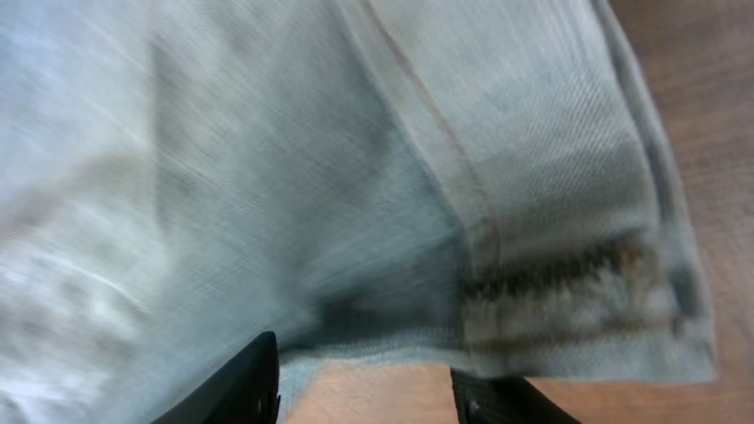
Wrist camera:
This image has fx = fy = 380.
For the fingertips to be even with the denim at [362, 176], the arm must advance 25mm.
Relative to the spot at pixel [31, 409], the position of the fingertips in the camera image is higher.
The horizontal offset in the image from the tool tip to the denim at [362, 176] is 3mm left.
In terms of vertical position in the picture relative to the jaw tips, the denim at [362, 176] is further up.
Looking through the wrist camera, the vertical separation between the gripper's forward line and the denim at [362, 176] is 37mm up.
